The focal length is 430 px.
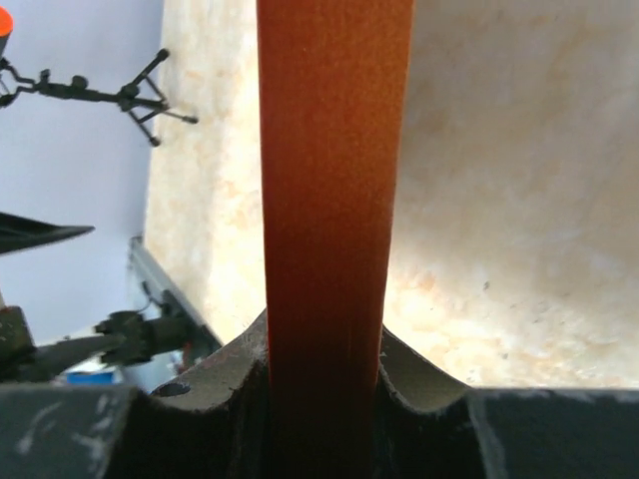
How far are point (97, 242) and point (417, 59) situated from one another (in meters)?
0.816

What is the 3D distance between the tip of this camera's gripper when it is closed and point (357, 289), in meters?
0.078

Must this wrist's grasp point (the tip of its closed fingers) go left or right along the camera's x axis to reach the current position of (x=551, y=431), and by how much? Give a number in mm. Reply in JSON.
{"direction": "right", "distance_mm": 17}

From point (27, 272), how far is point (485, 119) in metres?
0.911

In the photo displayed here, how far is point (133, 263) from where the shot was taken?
97.3cm

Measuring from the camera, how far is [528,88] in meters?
0.303

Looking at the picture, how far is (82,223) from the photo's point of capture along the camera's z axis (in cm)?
89.8

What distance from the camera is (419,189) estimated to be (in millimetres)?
382

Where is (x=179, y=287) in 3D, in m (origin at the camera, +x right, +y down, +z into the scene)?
(-0.260, 0.090, 0.808)

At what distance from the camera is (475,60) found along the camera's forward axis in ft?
1.071

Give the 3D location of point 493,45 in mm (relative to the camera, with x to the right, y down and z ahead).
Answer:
(129, -144, 315)

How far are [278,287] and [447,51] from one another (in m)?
0.332

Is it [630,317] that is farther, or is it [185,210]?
[185,210]

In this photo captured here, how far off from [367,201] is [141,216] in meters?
0.991

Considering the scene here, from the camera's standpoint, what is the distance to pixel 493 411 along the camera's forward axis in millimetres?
32

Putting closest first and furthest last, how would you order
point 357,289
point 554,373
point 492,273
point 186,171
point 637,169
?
point 357,289
point 637,169
point 554,373
point 492,273
point 186,171

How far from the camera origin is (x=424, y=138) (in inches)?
14.52

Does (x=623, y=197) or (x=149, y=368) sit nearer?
(x=623, y=197)

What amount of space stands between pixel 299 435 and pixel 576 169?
0.282m

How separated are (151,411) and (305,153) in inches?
1.63

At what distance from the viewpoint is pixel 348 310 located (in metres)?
0.074

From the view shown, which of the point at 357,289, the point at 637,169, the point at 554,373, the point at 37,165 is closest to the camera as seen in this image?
the point at 357,289

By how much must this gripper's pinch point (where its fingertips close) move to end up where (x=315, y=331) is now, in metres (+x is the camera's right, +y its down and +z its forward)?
(-0.001, -0.005, -0.073)

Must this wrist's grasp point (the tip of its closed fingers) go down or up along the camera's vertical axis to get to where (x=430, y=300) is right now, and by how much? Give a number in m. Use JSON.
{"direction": "down", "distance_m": 0.033}

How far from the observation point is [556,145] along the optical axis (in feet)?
0.964

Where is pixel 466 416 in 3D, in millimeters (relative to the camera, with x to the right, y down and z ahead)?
(11, 13, 32)

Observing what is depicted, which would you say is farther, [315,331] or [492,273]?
[492,273]
